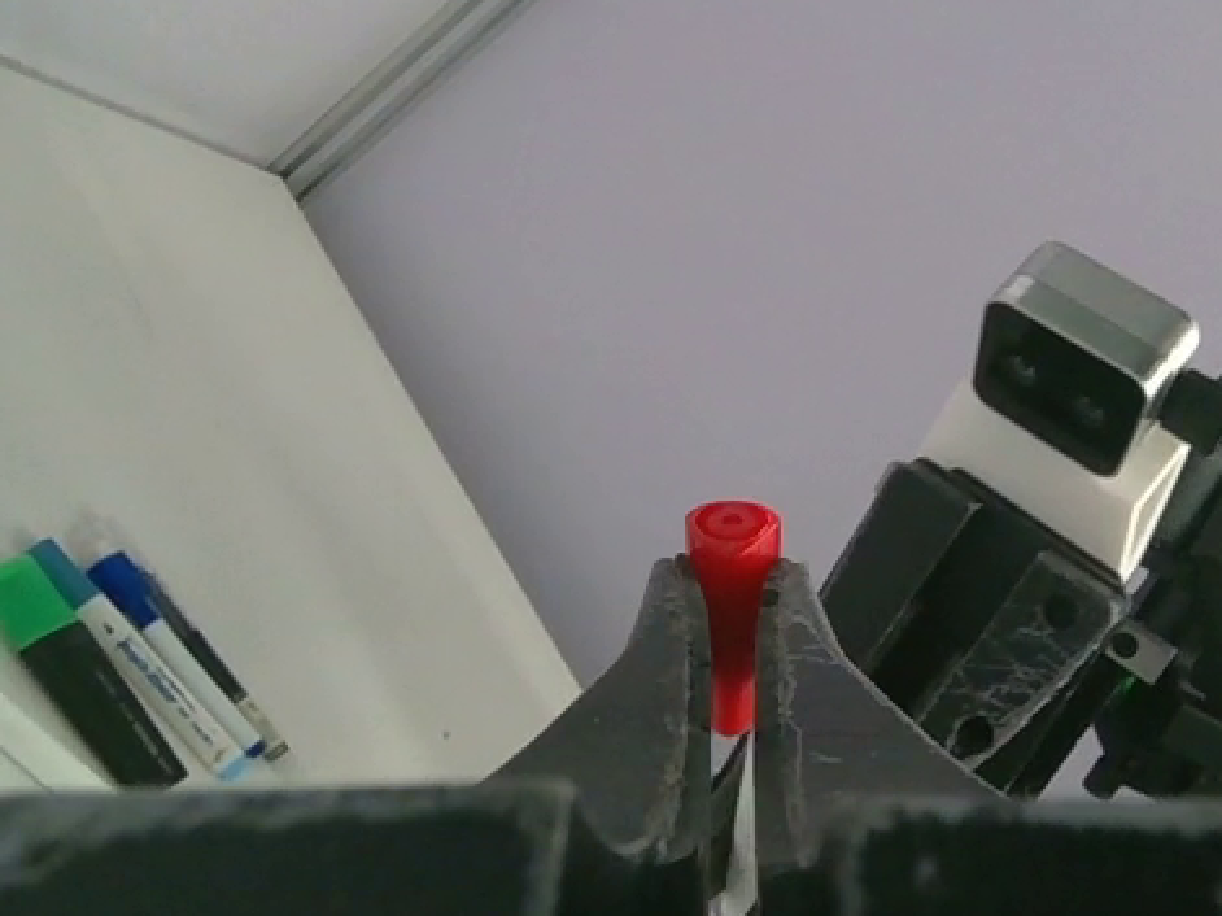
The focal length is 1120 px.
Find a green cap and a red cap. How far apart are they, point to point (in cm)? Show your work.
Green cap: pixel (24, 603), depth ≈ 41.0 cm
Red cap: pixel (735, 530), depth ≈ 14.0 cm
Offset in the image plane ≈ 27.2 cm
Depth offset = 41.0 - 14.0 = 27.0 cm
Total distance = √(offset in the image plane² + depth offset²) = √(27.2² + 27.0²) = 38.3 cm
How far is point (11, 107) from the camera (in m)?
0.608
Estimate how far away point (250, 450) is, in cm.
60.7
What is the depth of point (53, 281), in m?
0.551
